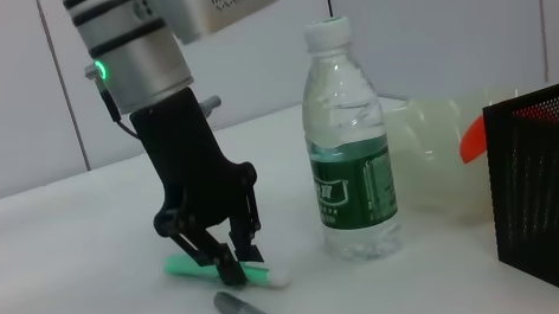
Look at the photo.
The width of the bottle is 6 cm.
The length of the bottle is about 18 cm.
